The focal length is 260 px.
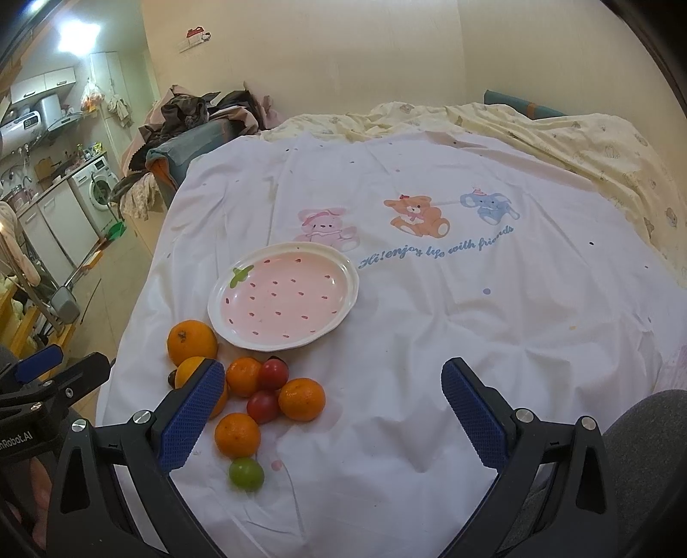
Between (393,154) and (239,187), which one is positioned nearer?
(239,187)

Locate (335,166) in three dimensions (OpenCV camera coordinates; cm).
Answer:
(0.5, -30.8, 63.8)

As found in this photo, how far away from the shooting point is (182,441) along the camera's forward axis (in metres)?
0.067

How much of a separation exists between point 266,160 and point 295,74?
39.60 inches

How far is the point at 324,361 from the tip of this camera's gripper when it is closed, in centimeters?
15.3

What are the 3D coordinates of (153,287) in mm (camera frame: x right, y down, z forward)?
(-299, 3, 369)

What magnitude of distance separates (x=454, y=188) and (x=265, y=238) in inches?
15.75

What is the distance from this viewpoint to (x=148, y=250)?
917 mm

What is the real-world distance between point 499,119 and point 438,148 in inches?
19.48

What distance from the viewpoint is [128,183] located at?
692mm

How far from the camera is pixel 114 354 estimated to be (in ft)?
2.970

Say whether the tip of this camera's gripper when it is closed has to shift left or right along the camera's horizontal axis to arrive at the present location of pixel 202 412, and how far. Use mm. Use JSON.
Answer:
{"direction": "left", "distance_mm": 52}

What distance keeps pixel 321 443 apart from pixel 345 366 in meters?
0.087

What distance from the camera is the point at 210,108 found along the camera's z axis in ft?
3.337

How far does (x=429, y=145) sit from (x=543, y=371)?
74.5 cm

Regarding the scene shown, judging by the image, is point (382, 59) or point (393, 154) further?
point (382, 59)

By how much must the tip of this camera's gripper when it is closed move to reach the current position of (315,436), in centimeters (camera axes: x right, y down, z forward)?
(-1.7, 9.6, 7.7)

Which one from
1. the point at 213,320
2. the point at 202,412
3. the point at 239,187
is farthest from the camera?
the point at 239,187

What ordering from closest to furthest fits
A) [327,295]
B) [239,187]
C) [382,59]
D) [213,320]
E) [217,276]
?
1. [213,320]
2. [327,295]
3. [217,276]
4. [239,187]
5. [382,59]

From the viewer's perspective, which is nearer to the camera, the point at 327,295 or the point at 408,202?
the point at 327,295

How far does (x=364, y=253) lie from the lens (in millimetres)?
390

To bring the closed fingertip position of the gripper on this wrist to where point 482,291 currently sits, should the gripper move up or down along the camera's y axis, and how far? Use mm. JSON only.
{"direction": "up", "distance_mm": 29}

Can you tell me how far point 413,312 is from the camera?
298mm

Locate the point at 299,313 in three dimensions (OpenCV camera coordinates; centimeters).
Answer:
(-4.4, 3.5, 33.4)

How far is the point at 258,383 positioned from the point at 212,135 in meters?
0.820

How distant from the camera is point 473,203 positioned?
1.467ft

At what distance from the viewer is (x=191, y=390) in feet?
0.271
